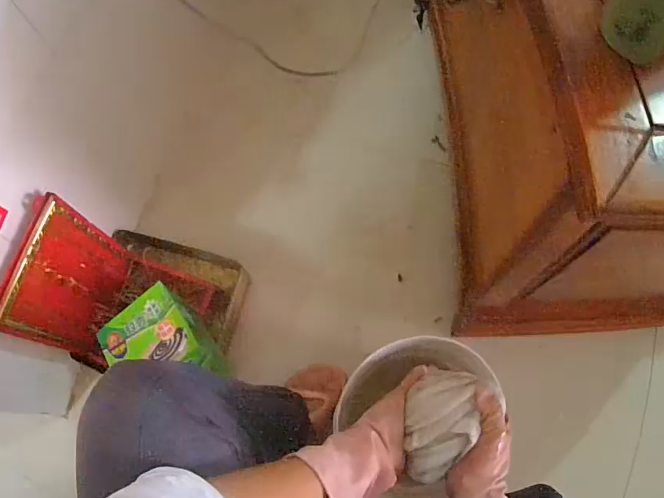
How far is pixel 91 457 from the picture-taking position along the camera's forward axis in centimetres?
32.8

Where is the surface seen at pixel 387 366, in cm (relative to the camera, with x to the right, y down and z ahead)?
(7.0, 13.9, 56.0)

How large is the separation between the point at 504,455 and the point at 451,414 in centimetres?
8.4

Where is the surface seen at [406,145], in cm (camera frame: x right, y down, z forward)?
(14.6, -19.2, 89.5)

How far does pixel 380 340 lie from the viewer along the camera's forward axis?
78.2cm

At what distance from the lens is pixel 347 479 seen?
1.321 feet

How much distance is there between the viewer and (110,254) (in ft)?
2.393

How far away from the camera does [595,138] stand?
279mm

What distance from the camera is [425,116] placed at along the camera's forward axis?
2.993ft

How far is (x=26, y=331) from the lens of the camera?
0.577 meters

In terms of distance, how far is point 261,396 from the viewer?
56.9cm

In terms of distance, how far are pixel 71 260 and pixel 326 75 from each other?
0.568 meters

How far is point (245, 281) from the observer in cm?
77.2

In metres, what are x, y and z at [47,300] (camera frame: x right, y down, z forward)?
(-0.408, 0.081, 0.608)
